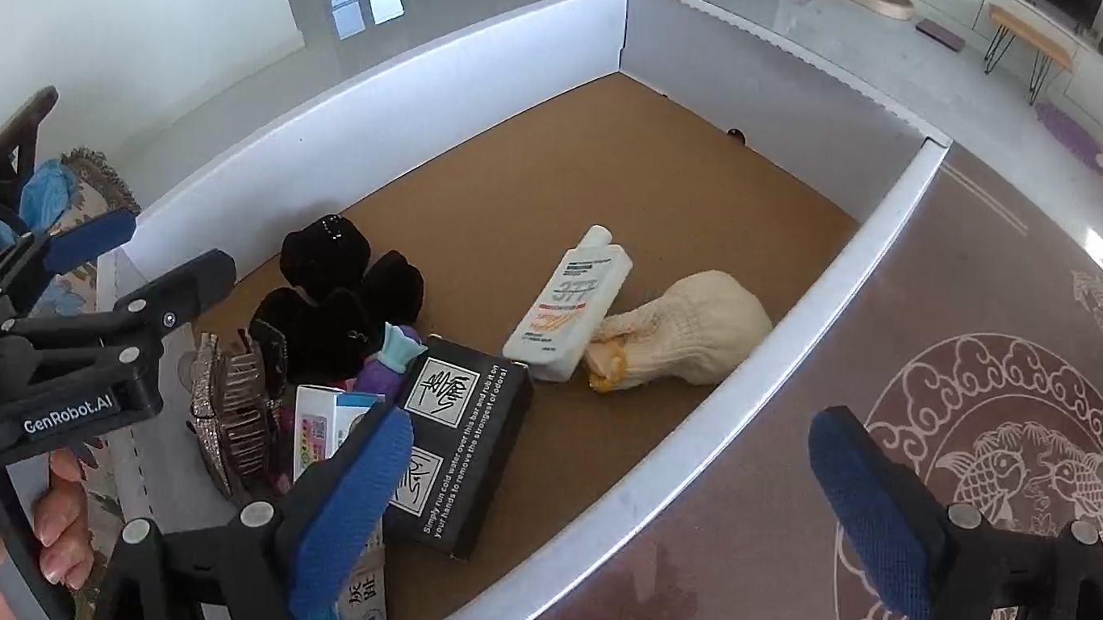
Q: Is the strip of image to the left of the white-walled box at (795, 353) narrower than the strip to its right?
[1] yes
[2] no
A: 2
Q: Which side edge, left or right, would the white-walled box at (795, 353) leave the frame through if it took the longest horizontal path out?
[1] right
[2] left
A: 2
